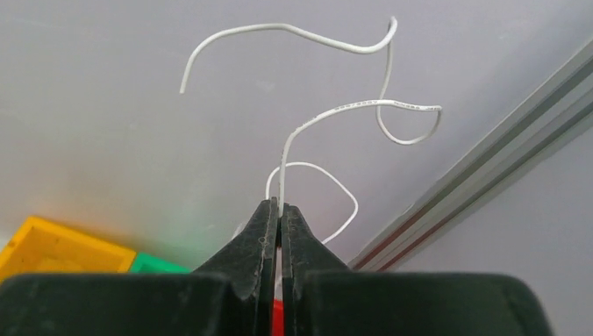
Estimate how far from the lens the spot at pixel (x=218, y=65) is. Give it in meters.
0.259
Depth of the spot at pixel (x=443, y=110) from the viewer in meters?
0.291
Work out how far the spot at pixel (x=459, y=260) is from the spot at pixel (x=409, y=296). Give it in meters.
0.360
